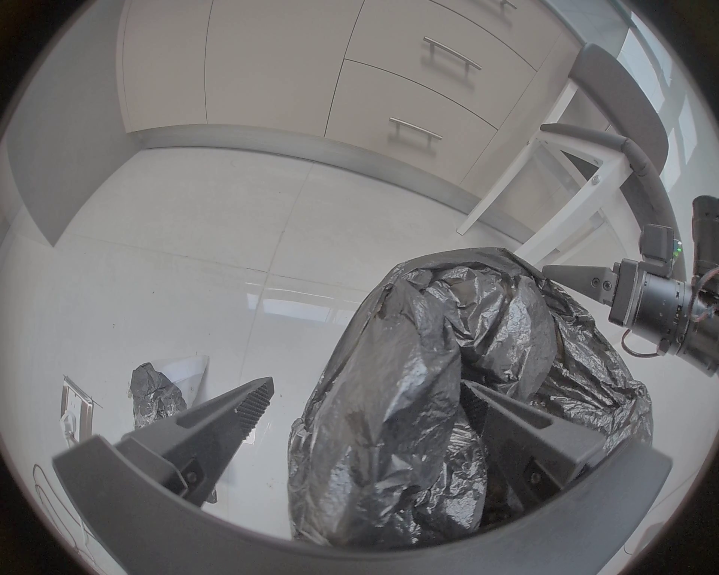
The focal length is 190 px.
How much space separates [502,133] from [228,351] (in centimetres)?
83.3

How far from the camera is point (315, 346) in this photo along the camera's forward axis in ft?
0.990

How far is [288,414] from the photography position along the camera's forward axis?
238mm

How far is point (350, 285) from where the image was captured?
0.380 meters

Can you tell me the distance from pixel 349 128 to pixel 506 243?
30.78 inches

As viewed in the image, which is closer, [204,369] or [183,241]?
[204,369]

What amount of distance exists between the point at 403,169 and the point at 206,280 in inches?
24.98

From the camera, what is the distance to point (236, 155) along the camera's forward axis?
1.618 feet

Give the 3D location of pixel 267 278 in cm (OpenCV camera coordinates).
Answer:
(-16.8, -1.6, 33.3)

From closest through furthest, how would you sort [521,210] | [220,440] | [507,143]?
1. [220,440]
2. [507,143]
3. [521,210]

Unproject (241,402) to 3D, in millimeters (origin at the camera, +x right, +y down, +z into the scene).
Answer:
(-48, 47, 64)

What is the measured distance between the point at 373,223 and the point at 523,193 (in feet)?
1.930

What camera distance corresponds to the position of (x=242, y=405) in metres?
0.064

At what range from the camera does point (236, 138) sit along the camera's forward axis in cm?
46.9

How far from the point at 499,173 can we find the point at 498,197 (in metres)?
0.102

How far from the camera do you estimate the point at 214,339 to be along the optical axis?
0.834ft

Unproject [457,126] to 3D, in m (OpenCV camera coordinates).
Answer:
(0.270, -0.444, 0.402)

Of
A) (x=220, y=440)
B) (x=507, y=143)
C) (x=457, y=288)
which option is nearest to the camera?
(x=220, y=440)

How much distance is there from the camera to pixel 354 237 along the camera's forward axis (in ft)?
1.477

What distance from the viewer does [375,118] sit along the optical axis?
1.359ft

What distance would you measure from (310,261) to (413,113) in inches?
18.54

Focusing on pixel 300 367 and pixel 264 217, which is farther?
pixel 264 217

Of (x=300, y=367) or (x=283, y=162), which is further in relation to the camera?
(x=283, y=162)
